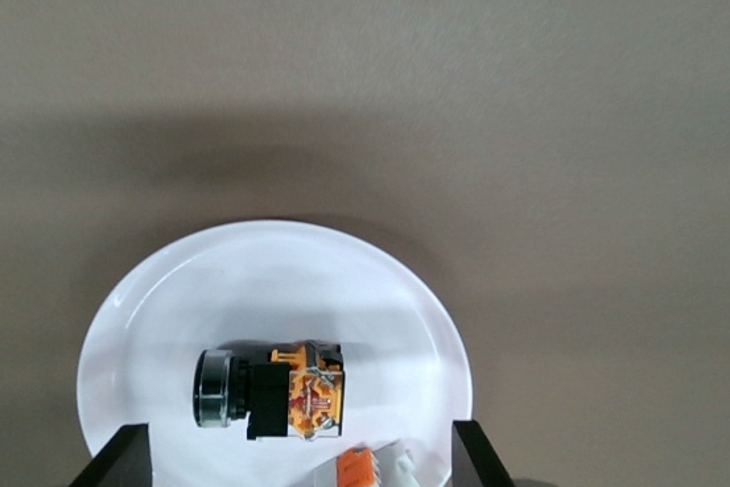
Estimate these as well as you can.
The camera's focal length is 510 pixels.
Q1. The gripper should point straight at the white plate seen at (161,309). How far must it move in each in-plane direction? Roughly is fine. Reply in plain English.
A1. Move the gripper 3in to the left and 1in up.

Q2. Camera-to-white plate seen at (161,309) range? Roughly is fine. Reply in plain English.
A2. Somewhere near 9in.

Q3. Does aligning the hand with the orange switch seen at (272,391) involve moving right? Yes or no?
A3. no

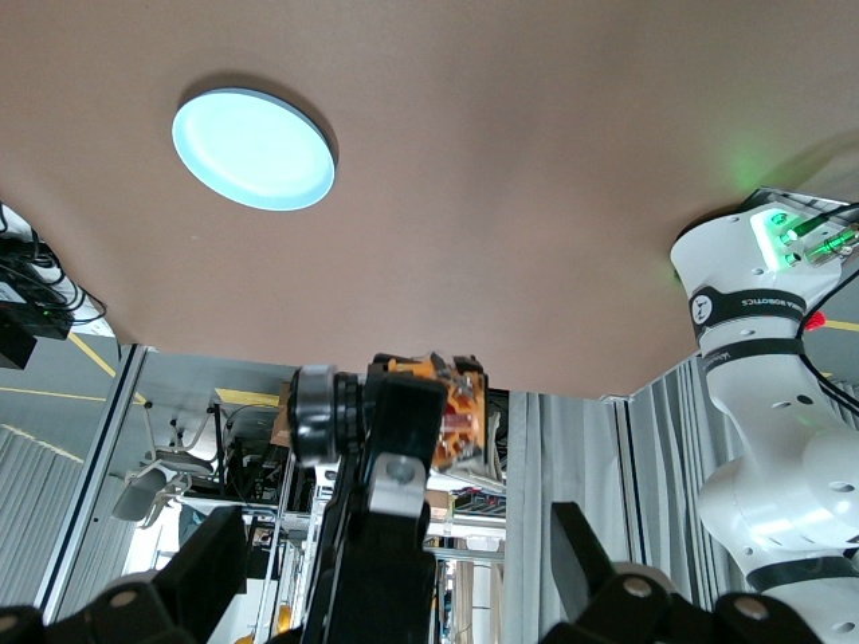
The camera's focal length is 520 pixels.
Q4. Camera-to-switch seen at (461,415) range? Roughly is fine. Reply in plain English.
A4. Somewhere near 14in.

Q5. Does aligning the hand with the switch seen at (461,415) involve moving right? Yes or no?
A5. yes

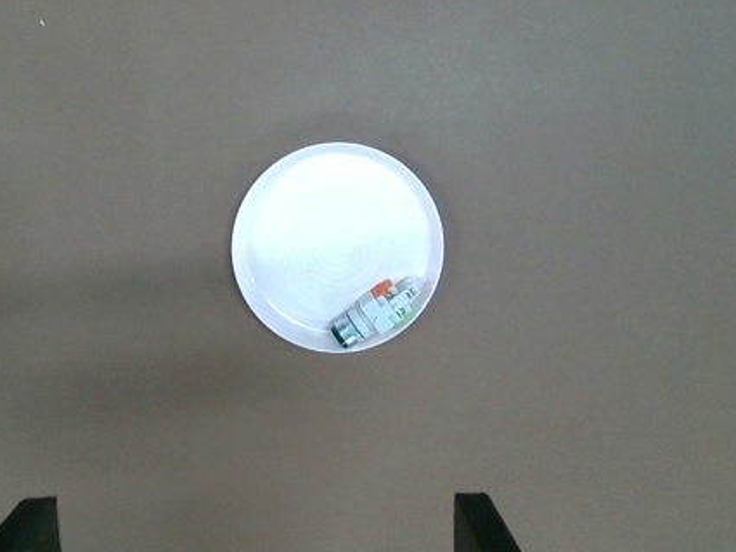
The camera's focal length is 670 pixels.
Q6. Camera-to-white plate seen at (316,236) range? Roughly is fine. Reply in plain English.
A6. Somewhere near 24in.

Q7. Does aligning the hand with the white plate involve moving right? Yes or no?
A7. yes

